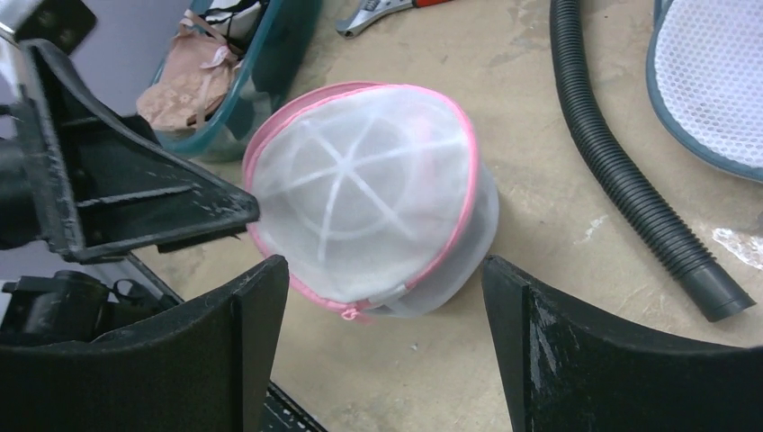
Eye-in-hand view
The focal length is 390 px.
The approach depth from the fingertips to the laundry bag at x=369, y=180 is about 8.5 cm.
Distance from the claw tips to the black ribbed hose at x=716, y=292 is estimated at 19.2 cm.
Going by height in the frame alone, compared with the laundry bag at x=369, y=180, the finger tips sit lower.
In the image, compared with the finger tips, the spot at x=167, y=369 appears lower.
